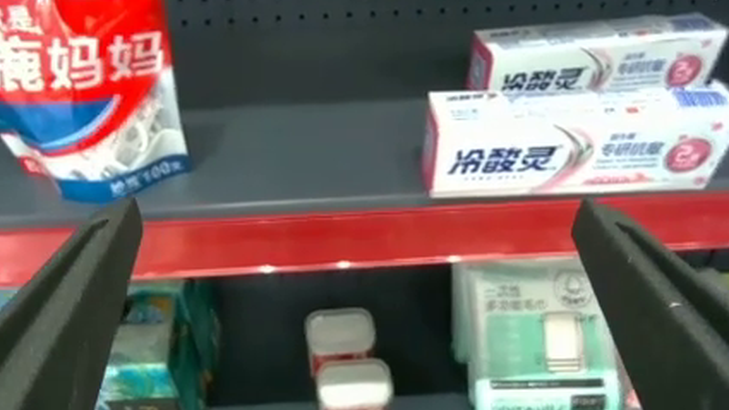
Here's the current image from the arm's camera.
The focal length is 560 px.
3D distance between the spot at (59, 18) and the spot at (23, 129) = 8.4 cm
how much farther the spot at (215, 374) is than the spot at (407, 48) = 17.9 cm
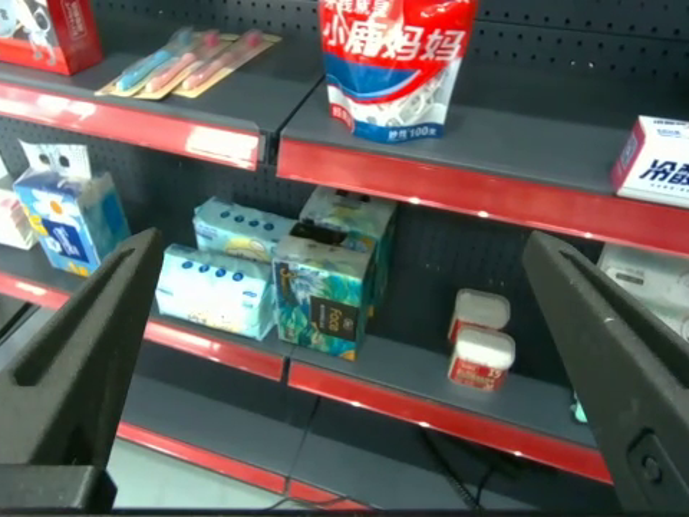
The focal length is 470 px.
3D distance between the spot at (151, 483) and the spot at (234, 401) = 32.3 cm
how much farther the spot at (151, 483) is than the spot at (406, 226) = 35.4 cm
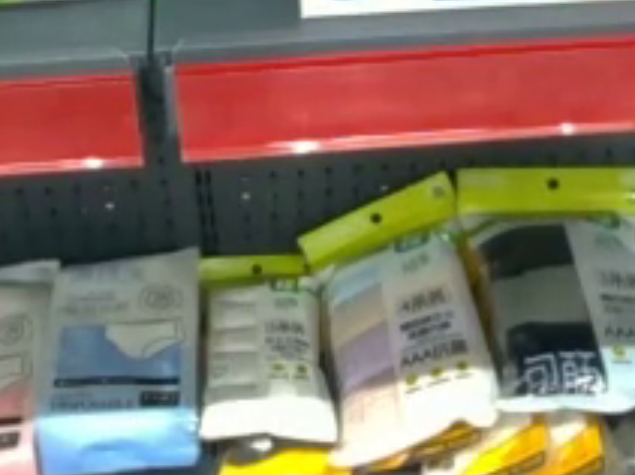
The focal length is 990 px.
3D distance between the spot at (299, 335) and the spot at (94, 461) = 17.5 cm
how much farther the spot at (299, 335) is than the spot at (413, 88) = 36.6 cm
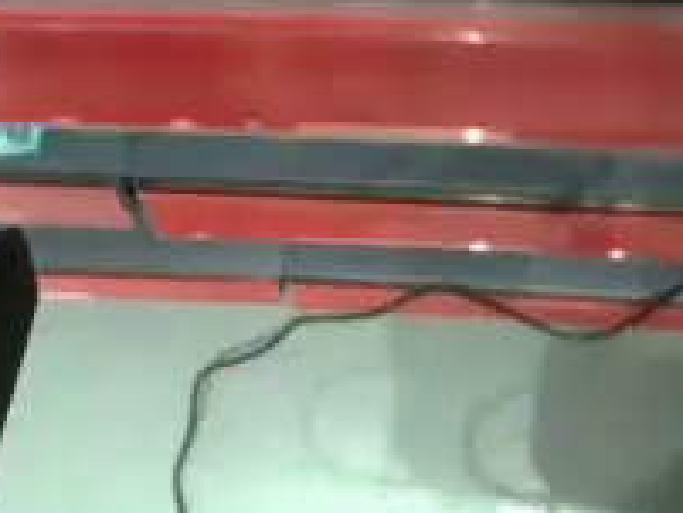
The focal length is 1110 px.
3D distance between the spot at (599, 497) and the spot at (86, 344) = 54.7 cm
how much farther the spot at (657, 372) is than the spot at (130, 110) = 79.2 cm
